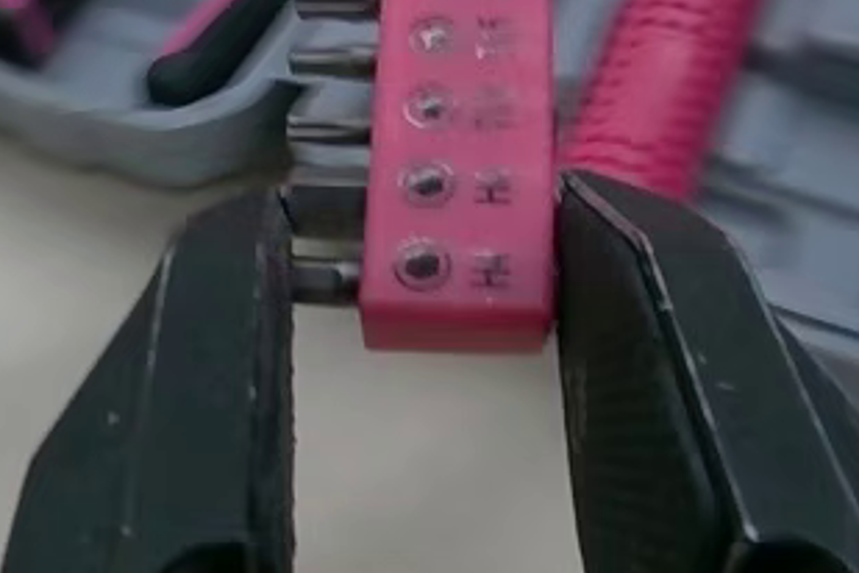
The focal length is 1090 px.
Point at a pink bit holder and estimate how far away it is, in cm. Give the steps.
Pixel: (454, 109)
Edges: (374, 110), (552, 117)
Size in the image = √((552 - 374)² + (117 - 110)²) = 178 px
True size ≈ 1.6 cm
Depth = focal length · true size / size in the image = 1090 · 1.6 / 178 = 9.8 cm
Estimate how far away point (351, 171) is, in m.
0.102
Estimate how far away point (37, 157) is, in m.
0.187
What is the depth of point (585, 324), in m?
0.085
